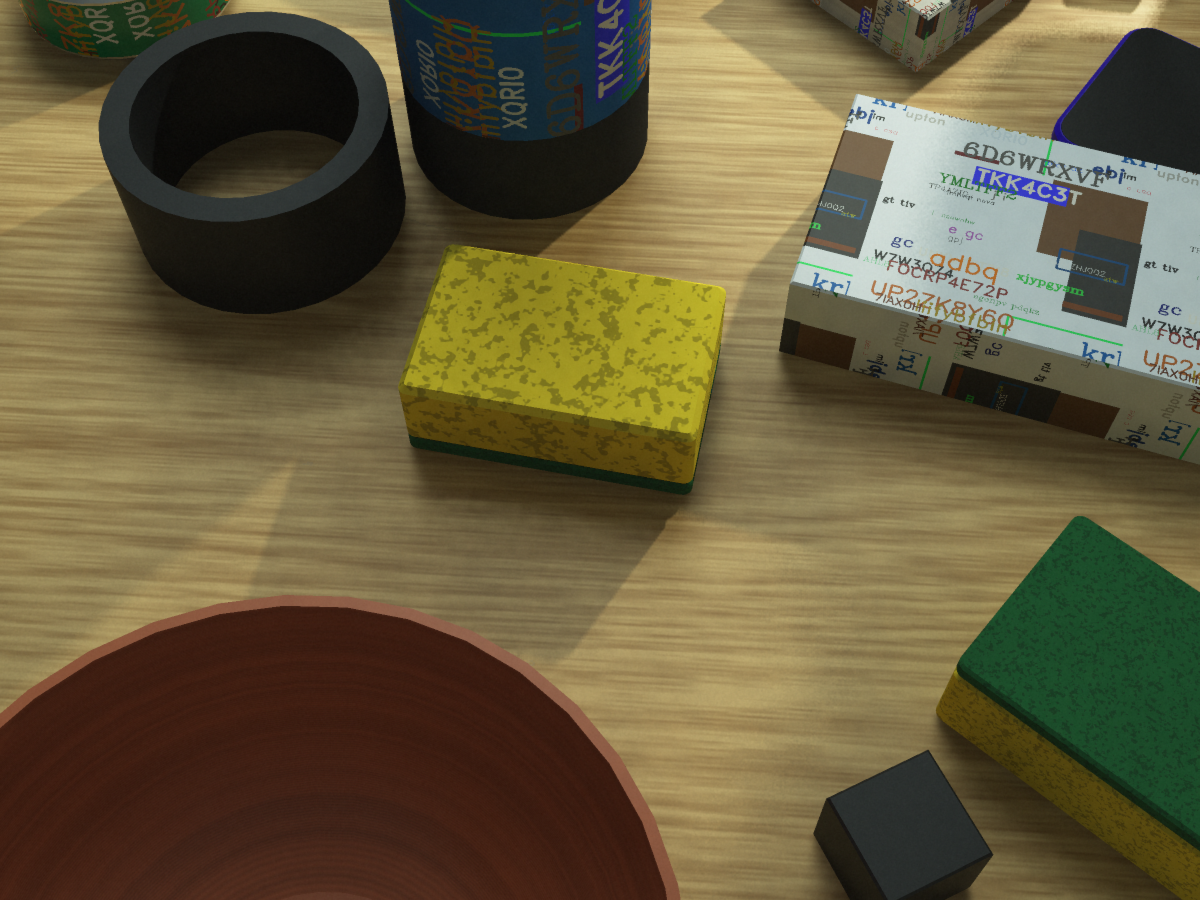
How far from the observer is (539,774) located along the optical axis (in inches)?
14.80

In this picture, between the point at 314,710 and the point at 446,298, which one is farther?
the point at 446,298

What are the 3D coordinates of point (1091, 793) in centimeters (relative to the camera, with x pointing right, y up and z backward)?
(13.1, -9.1, -39.4)

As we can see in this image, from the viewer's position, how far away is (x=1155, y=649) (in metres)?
0.399

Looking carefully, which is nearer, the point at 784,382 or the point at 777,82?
the point at 784,382

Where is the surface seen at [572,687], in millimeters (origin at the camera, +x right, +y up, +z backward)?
(-8, -70, -434)

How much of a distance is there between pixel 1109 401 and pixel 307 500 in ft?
0.830

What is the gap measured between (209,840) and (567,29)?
260 mm

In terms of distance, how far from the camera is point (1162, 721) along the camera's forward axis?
0.388 m

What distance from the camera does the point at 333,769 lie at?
39.9 cm

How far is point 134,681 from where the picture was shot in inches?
14.70

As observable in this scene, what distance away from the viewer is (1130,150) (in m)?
0.533

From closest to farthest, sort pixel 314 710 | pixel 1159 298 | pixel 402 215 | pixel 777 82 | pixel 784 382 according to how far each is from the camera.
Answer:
pixel 314 710 < pixel 1159 298 < pixel 784 382 < pixel 402 215 < pixel 777 82

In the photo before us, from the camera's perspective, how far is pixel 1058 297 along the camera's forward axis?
46.1 cm

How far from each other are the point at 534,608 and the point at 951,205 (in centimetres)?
18.8

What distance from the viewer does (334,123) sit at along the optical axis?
54.1 centimetres

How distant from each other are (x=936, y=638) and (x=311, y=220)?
236mm
